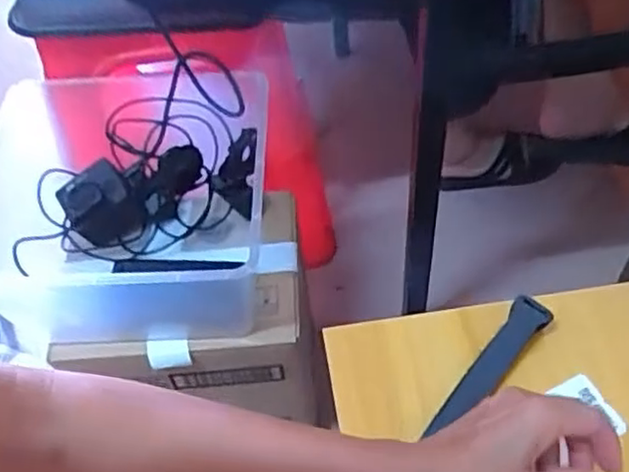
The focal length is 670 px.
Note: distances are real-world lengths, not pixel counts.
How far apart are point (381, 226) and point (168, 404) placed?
96.9cm

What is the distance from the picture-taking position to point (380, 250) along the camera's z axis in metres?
1.311

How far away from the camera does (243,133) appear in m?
0.846

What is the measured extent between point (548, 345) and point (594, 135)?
1.809ft

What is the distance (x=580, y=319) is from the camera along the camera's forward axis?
482 mm

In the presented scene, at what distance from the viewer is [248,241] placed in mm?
839

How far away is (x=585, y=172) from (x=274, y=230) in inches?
25.24

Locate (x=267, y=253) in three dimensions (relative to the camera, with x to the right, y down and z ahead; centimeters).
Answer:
(-5.5, 2.7, 82.7)

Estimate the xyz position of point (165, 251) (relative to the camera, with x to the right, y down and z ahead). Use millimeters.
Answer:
(-179, 24, 836)

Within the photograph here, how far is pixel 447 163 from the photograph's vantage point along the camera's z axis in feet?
4.035

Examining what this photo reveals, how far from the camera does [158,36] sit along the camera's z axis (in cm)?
87.1

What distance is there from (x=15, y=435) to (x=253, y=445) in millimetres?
116

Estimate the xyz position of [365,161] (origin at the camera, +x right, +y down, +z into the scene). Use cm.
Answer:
(9.8, -12.9, 127.1)

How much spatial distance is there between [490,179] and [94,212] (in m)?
0.704

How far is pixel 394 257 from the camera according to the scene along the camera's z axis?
130.6 cm

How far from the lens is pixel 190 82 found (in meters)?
0.813

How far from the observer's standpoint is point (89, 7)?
885mm

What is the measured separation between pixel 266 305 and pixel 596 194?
72.6cm
